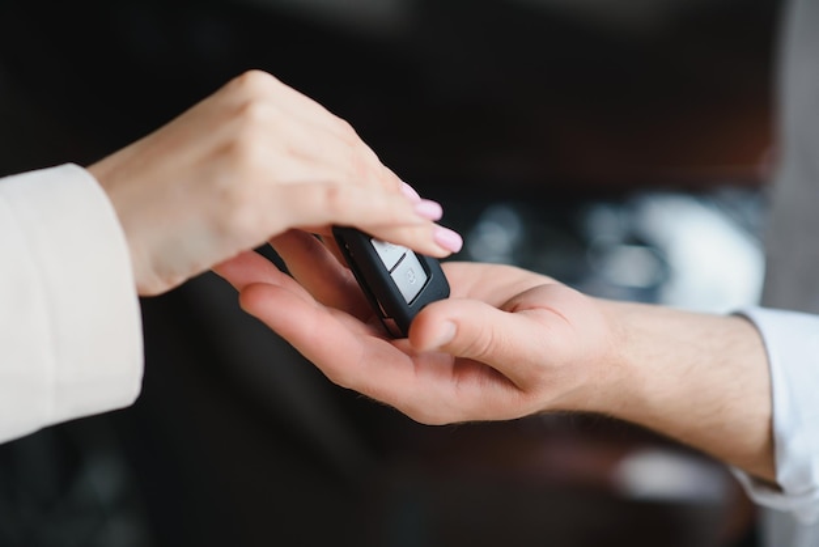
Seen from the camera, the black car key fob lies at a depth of 53.8 cm.
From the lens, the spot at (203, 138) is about 49.3 cm away.
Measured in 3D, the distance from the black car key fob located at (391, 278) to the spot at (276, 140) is 7.7 cm.
